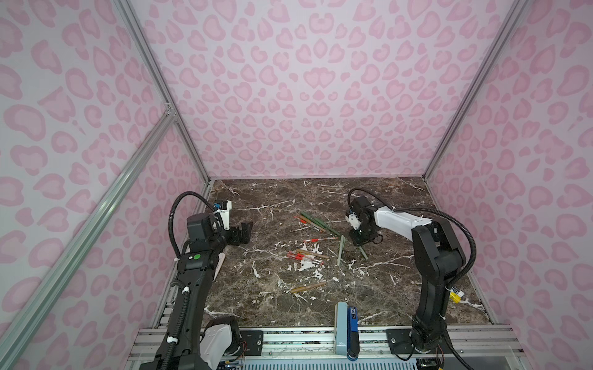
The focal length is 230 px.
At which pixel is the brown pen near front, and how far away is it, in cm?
(294, 290), 85.5 cm
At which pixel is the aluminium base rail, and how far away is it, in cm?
(470, 340), 76.4 cm
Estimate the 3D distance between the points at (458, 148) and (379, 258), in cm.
61.2
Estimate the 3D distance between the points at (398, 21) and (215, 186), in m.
1.036
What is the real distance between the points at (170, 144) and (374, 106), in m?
0.870
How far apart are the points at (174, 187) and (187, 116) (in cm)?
30.8
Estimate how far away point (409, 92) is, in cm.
92.6
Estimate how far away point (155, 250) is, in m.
0.878
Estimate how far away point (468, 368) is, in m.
0.571
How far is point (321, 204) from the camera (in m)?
1.117
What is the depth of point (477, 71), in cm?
85.5
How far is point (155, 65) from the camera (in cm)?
81.6
